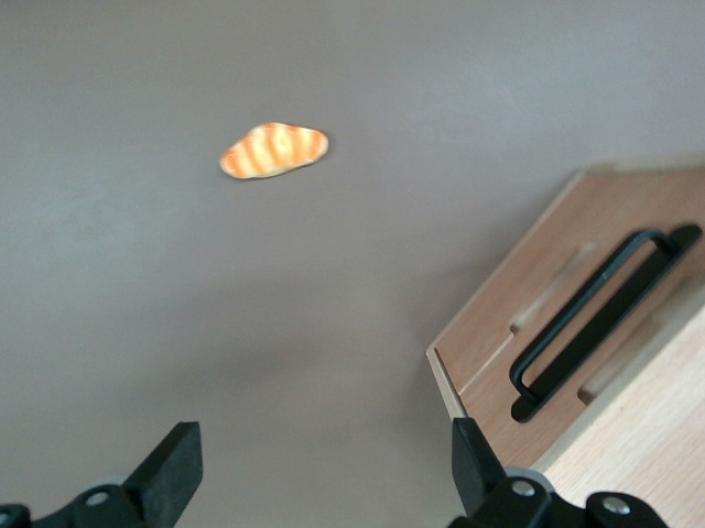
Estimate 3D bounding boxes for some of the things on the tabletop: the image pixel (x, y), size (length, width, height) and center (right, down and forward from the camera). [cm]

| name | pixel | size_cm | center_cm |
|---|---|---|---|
| orange striped bread toy | [273, 149] | [13.2, 6.2, 3.8] | [-9.9, -14.6, 54.8] |

